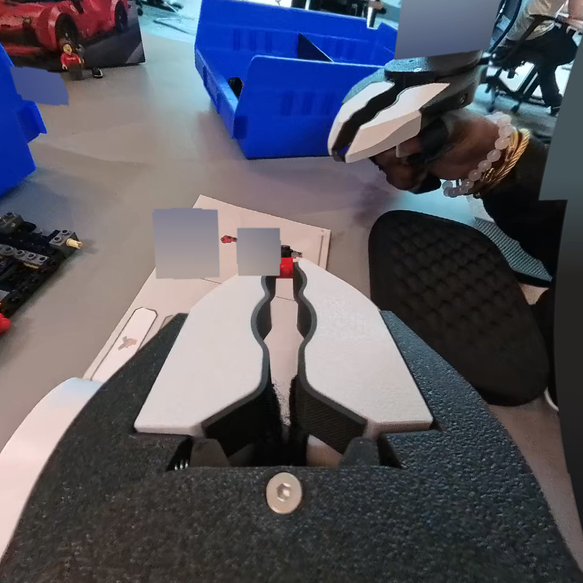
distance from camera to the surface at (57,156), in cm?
about 28.4cm
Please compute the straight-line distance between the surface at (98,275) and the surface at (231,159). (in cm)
about 20.0cm
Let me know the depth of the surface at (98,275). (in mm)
about 211mm
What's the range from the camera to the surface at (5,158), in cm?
about 22.3cm
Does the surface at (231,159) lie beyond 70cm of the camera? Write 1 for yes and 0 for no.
0
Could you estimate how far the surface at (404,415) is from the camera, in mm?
about 67mm
